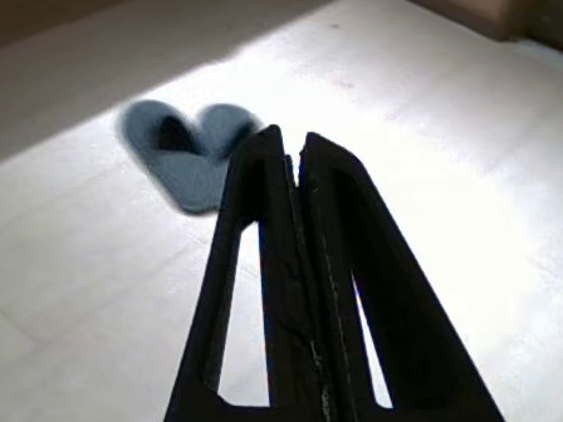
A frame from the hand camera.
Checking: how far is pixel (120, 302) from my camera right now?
40 in
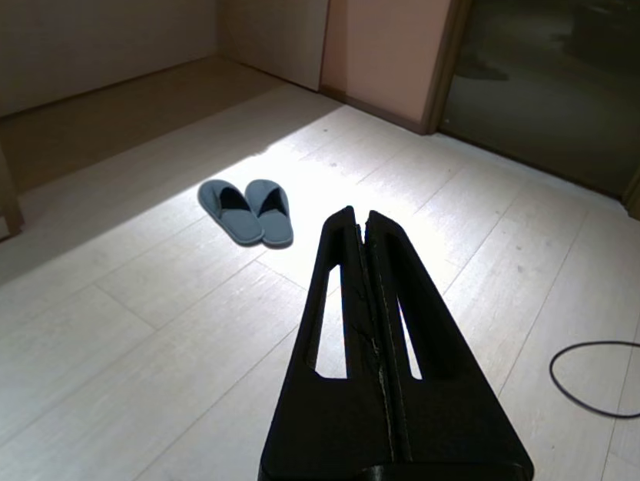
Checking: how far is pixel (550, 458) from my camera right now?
33 in
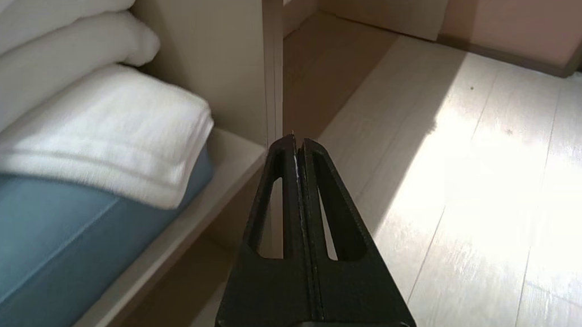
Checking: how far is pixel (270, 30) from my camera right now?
14 in
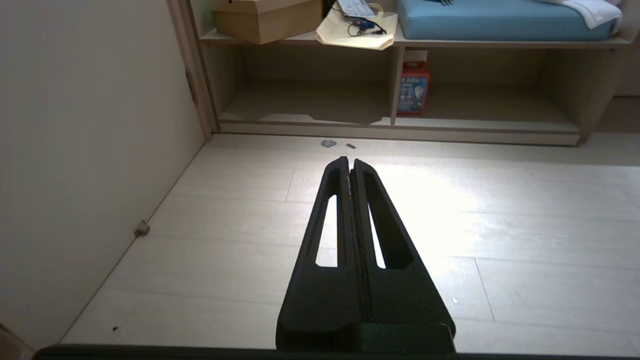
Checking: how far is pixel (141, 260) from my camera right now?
37 in
